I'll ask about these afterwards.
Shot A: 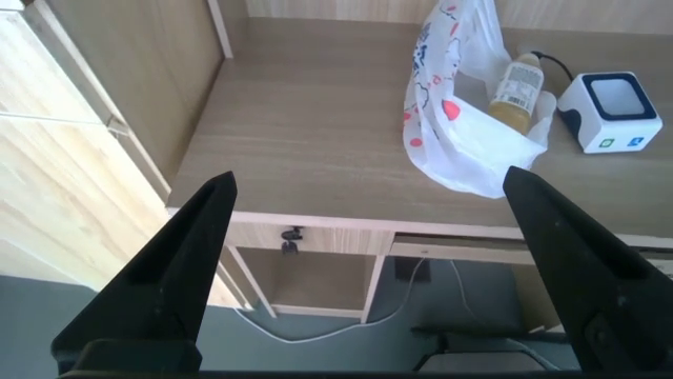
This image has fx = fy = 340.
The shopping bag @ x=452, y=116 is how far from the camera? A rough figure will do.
around 44 cm
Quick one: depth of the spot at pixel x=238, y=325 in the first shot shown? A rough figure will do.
around 108 cm
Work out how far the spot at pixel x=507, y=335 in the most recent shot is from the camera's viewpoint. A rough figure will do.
around 108 cm
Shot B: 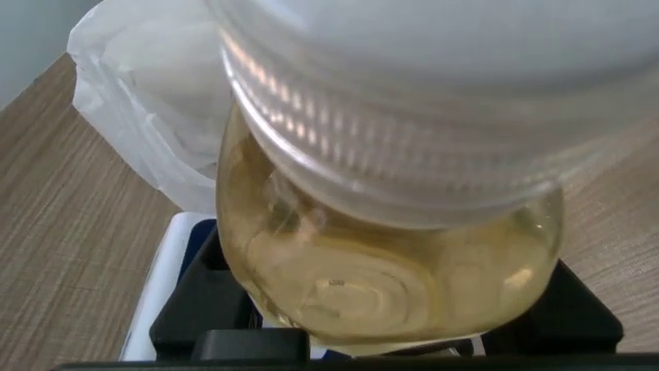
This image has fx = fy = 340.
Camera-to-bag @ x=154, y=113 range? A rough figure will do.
around 22 cm
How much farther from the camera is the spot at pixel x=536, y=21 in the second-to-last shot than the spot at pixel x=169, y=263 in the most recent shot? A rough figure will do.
55 cm
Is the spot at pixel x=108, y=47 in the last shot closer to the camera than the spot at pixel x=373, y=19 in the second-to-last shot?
yes
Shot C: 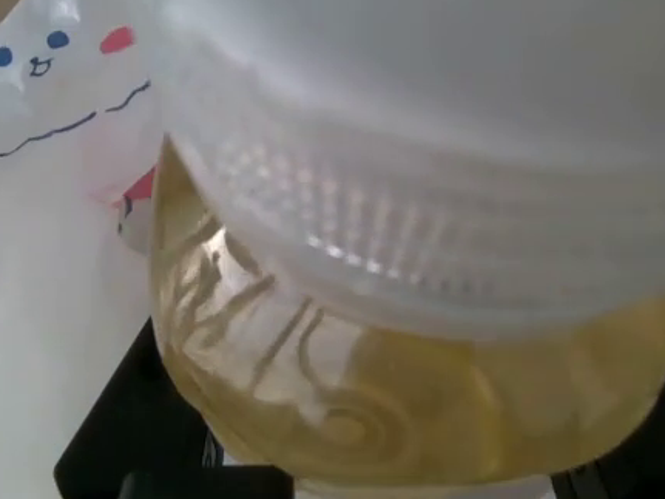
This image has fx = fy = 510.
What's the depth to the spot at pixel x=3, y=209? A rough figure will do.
around 14 cm
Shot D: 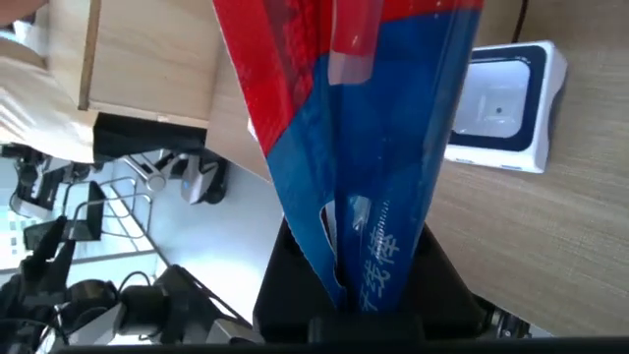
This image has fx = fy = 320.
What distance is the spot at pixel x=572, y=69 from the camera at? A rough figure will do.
around 31 cm
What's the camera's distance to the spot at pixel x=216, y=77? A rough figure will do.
around 78 cm
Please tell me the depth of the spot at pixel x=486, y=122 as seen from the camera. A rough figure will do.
around 30 cm
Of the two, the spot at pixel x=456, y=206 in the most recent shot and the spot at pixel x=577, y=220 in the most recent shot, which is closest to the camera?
the spot at pixel x=577, y=220 in the most recent shot
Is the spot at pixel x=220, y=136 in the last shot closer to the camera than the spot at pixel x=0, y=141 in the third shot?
no
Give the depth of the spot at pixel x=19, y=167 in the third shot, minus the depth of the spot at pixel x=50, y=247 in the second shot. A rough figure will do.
-5 cm
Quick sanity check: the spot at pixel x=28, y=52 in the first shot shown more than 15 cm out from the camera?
yes
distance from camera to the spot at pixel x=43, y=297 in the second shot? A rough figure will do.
around 17 cm
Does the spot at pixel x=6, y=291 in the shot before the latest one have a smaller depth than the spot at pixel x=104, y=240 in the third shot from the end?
yes
